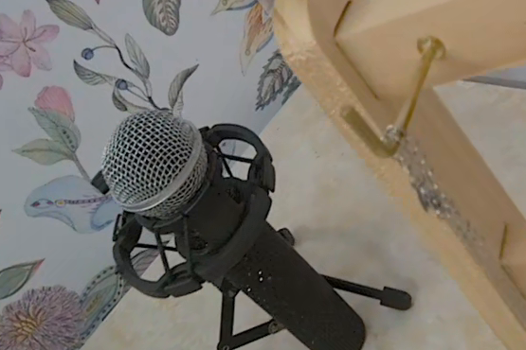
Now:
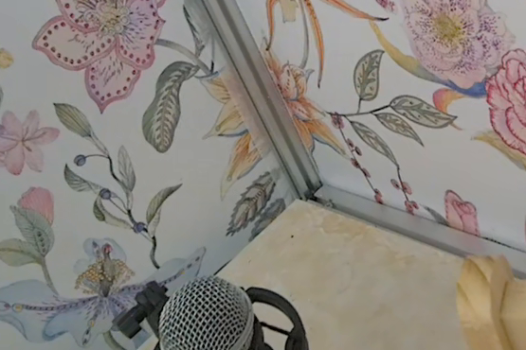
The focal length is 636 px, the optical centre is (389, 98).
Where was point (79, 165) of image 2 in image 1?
[87, 58]
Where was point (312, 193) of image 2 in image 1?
hidden
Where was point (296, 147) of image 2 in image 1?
hidden
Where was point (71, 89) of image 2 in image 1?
out of view
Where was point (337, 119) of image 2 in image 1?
out of view
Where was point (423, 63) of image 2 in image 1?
out of view
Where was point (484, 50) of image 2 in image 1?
out of view
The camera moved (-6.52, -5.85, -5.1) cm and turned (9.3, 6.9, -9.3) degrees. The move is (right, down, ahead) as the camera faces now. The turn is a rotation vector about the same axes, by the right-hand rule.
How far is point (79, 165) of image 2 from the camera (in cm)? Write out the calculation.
Same point in image 1: (87, 58)
Lens distortion: small
With the camera's turn undone = (87, 58) rotated by (-9.3, -6.9, 9.3) degrees = (-9, 104)
Parallax in x = -9 − 79 = -88 px
Pixels from centre = -9 − 389 = -398 px
Depth = (focal length × move right − pixels from centre × move ahead) / parallax = (636 × (-6.52) − (-398) × (-5.1)) / (-88) = (-4146.72 − 2029.8) / (-88) = -6176.52 / (-88) = 70.2 cm
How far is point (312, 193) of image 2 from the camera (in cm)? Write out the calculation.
Same point in image 1: hidden, so can't triangulate
Depth by eye ≈ 86.9 cm
